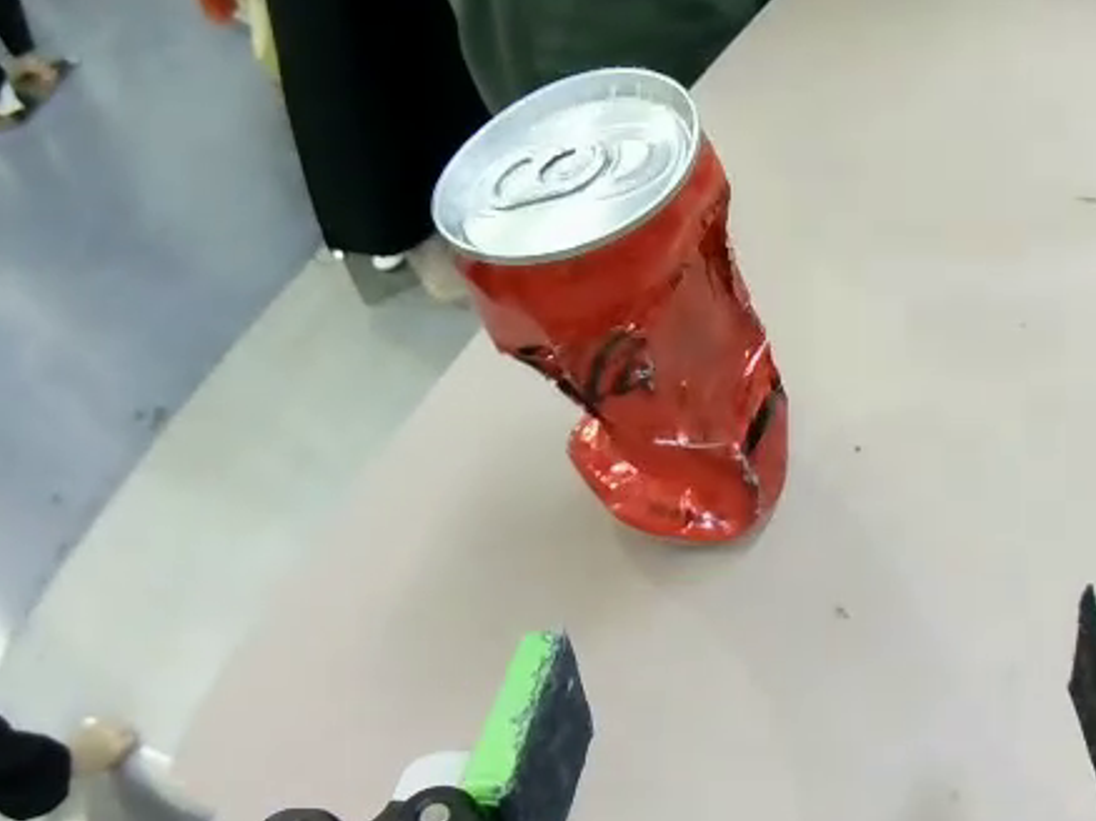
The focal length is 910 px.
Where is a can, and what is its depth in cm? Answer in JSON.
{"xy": [579, 211], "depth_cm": 15.1}
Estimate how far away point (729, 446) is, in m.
0.210
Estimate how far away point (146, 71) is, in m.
2.169
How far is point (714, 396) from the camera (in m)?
0.200
